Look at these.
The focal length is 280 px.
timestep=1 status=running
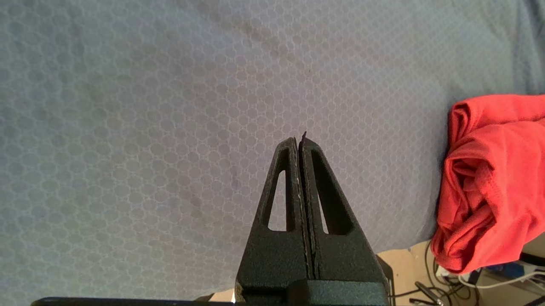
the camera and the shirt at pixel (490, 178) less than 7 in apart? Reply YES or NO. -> NO
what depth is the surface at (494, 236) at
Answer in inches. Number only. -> 10.4
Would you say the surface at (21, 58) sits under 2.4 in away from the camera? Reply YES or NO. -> NO
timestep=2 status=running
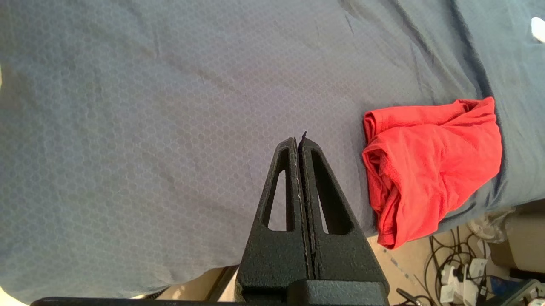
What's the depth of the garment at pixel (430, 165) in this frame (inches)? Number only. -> 14.5
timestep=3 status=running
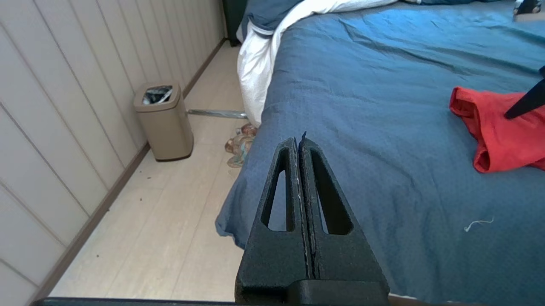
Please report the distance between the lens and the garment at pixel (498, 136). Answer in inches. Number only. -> 13.9
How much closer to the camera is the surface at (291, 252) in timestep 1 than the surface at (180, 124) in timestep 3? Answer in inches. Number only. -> 36.9
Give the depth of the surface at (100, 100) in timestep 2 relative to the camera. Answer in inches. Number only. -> 8.7
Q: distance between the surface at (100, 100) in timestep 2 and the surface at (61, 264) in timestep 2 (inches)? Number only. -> 4.9
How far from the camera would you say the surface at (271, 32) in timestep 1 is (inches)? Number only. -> 7.4
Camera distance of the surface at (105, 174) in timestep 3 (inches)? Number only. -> 35.7
